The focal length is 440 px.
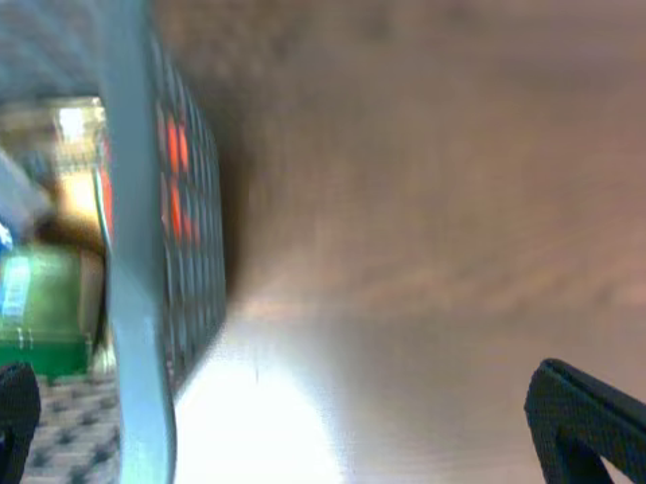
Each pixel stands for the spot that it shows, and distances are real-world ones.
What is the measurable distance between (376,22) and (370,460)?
0.413 metres

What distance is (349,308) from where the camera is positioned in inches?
16.17

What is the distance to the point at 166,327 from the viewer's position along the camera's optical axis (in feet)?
0.465

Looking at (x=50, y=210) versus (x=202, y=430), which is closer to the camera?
(x=50, y=210)

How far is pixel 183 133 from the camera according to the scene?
0.891 feet

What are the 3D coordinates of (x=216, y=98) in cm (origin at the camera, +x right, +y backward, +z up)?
(-10.7, -42.5, 14.2)

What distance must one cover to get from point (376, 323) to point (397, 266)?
0.183ft

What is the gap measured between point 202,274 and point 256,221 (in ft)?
0.413

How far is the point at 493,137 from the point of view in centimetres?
41.4

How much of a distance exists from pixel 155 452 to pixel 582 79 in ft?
1.493

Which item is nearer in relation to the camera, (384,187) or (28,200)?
(28,200)

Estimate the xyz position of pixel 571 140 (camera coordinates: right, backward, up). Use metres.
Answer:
(0.224, -0.412, 0.092)

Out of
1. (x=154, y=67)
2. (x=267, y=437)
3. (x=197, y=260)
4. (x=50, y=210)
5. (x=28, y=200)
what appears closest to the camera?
(x=154, y=67)

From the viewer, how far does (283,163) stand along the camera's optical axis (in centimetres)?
42.0

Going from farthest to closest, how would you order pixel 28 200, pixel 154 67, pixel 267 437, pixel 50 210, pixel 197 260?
1. pixel 267 437
2. pixel 50 210
3. pixel 28 200
4. pixel 197 260
5. pixel 154 67

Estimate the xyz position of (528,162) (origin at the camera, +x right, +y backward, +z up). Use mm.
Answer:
(186, -412, 73)

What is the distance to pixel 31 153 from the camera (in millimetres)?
372

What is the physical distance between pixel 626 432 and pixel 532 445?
0.384 metres

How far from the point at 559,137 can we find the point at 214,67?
13.07 inches

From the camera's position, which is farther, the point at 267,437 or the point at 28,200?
the point at 267,437

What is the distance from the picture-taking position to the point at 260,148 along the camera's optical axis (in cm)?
42.1

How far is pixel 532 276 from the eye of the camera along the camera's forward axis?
407 mm

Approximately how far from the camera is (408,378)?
40.6 centimetres
